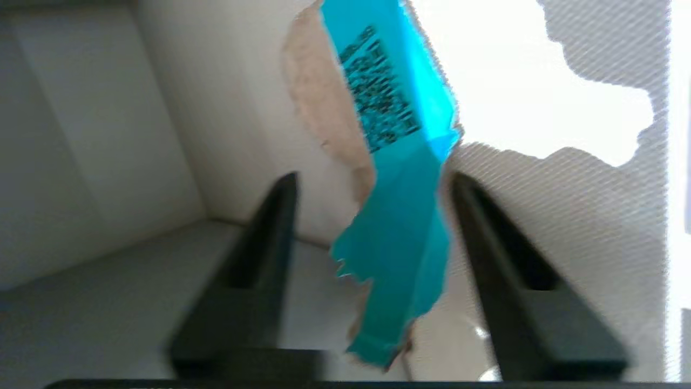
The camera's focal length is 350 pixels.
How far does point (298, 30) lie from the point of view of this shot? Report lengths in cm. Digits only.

17.3

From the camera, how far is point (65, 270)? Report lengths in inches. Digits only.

14.7

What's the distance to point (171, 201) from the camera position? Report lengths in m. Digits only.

0.426

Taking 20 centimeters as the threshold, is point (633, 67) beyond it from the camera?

no

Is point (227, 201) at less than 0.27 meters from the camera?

no

